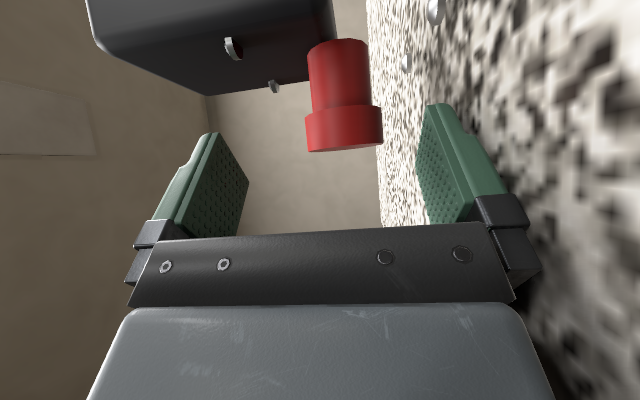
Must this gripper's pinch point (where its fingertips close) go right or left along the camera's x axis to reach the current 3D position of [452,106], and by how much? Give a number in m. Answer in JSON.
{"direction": "right", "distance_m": 0.058}

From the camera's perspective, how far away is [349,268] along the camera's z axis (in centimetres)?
6.2

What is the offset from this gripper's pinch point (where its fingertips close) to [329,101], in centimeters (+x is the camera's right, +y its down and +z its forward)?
(0.3, -2.5, 0.0)

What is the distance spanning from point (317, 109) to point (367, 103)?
1.05 inches

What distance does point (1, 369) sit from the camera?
1.438 metres

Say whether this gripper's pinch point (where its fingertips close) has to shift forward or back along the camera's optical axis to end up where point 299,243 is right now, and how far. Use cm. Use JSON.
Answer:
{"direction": "back", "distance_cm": 6.0}

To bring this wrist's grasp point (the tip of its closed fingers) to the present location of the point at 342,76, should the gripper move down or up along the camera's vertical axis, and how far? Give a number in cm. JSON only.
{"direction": "up", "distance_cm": 3.6}

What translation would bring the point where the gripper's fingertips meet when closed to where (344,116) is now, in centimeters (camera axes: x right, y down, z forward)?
(1.1, -1.5, -0.5)

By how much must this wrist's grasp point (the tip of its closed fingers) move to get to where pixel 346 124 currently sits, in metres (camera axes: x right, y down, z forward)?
(0.012, -0.012, -0.005)

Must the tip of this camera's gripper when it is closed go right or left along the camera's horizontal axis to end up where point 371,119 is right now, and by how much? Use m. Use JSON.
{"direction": "right", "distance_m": 0.025}

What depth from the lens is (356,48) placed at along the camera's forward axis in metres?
0.126

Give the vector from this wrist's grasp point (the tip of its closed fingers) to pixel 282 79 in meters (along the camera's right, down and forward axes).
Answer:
(-0.027, -0.057, 0.043)

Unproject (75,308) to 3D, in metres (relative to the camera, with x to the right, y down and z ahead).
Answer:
(-1.783, 0.791, 1.827)

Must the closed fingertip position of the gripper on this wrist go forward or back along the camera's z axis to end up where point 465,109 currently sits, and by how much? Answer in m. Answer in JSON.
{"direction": "back", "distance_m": 0.029}

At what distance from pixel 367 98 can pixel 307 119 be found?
0.034 metres

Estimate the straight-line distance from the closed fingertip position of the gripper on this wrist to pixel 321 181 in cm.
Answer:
348.4

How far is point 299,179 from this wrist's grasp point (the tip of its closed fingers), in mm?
3539

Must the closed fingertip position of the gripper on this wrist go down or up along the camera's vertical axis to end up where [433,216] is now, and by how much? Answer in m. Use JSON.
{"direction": "down", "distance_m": 0.033}

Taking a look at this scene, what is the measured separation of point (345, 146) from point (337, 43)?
50 mm

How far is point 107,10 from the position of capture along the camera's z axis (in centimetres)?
10.8
